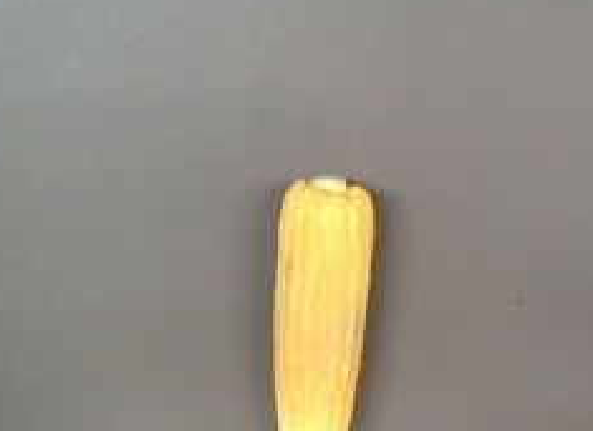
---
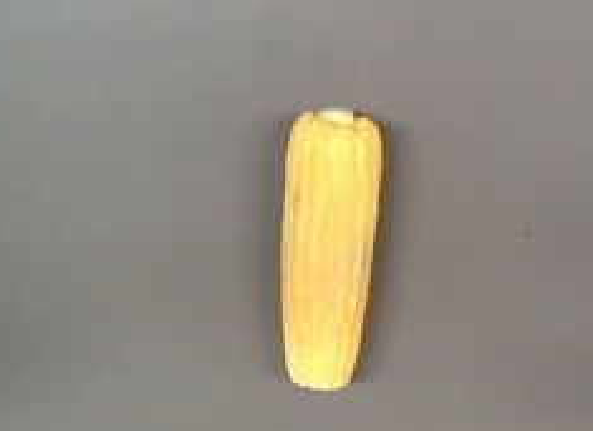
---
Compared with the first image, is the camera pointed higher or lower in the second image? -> Lower
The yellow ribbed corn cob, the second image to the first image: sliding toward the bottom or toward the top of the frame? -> Toward the bottom
